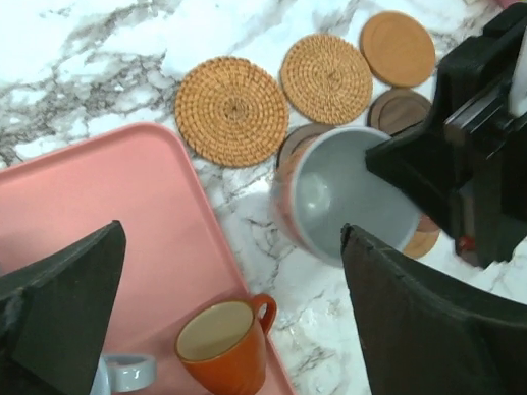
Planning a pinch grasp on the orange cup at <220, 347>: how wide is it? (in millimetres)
Around 68 millimetres across.

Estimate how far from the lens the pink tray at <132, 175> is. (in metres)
Around 0.338 metres.

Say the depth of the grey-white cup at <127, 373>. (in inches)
9.2 inches from the camera.

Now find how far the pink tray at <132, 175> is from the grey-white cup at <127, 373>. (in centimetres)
They're about 16.1 centimetres apart.

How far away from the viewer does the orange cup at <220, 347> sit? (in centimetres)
The camera is 28.7 centimetres from the orange cup at <220, 347>.

